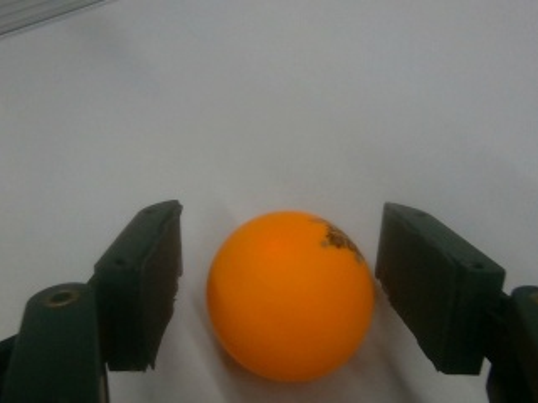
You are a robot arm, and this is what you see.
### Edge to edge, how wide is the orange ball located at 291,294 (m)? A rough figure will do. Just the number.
0.04

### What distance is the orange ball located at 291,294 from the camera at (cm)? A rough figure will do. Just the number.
8

